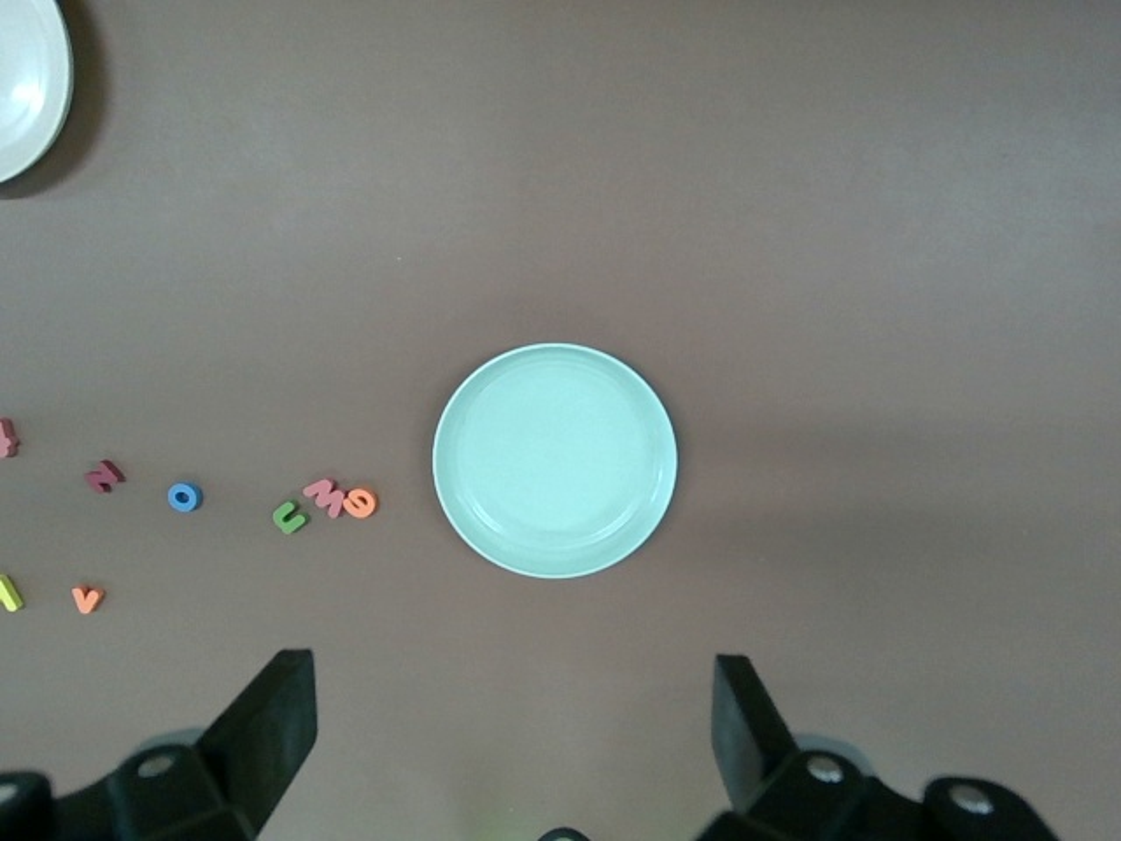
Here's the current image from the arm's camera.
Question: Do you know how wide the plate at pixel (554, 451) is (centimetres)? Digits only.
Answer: 19.9

